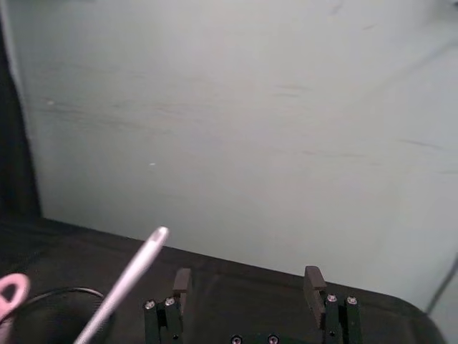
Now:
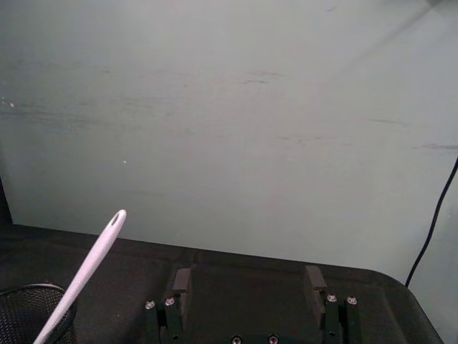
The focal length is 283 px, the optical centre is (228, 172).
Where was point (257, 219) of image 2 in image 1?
[276, 230]
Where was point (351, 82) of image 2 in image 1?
[382, 101]
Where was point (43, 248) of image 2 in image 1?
[75, 245]
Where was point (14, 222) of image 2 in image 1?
[43, 213]
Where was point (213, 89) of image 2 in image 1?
[242, 100]
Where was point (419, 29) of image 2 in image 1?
out of view
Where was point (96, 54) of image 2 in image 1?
[132, 59]
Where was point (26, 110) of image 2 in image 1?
[62, 109]
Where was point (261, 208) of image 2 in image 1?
[281, 220]
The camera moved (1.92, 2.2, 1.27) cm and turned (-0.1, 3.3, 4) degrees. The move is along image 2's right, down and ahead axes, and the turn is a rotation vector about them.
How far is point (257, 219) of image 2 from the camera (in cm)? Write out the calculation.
Match in image 1: (276, 230)
Lens distortion: small
Corrected for the turn = (276, 230) rotated by (0.1, -3.3, -4) degrees = (263, 226)
Shift in y = 226 - 219 = 7 px, too small to triangulate
Estimated depth ~ 78.6 cm
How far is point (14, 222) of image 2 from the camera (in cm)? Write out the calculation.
Match in image 1: (43, 213)
Lens distortion: small
Corrected for the turn = (43, 213) rotated by (0.1, -3.3, -4) degrees = (22, 228)
Shift in x = 22 - 14 = 8 px, too small to triangulate
Estimated depth ~ 91.8 cm
